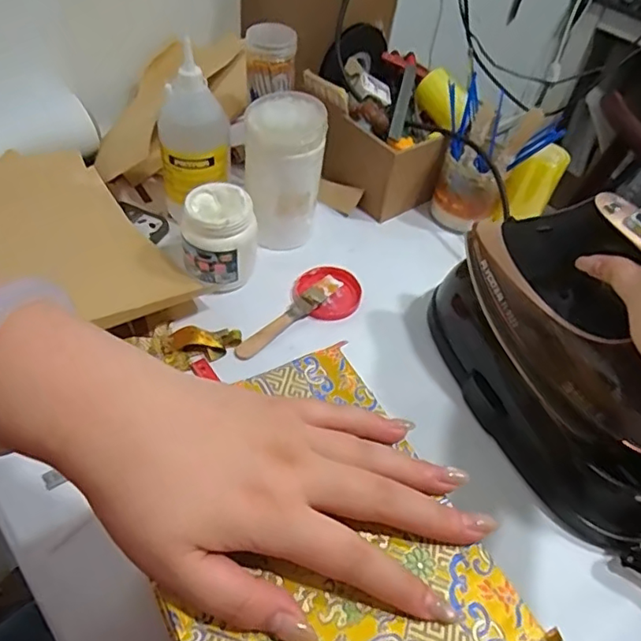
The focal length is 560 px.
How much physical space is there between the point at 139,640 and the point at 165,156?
0.46 metres

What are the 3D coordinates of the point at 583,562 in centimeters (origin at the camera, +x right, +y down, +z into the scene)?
(21.2, 19.5, 44.9)

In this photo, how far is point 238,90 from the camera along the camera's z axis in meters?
0.73

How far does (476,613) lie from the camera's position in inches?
9.71

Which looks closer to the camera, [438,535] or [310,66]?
[438,535]

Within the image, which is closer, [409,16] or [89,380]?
[89,380]

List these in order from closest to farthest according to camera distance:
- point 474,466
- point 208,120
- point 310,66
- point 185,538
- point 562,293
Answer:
point 185,538
point 562,293
point 474,466
point 208,120
point 310,66

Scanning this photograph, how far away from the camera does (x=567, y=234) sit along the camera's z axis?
17.07 inches

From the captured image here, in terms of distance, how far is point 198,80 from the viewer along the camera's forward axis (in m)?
0.57

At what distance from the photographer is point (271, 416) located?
0.884 ft

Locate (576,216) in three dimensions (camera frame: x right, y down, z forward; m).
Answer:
(0.191, -0.077, 0.428)

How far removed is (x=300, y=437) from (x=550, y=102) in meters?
1.50

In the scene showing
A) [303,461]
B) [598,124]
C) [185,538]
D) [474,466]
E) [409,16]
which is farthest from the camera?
[598,124]

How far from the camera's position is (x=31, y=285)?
0.26m

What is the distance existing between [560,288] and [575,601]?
24.3cm

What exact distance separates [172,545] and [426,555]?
4.69 inches

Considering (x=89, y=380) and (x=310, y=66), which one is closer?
(x=89, y=380)

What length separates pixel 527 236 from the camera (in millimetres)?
463

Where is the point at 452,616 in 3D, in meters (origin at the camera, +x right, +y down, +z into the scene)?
(0.057, 0.128, 0.238)

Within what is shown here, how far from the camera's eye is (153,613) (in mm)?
388

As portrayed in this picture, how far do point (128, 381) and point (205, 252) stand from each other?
1.048 feet

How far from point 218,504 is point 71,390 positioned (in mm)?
81

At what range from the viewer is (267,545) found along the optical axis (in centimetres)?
23.2
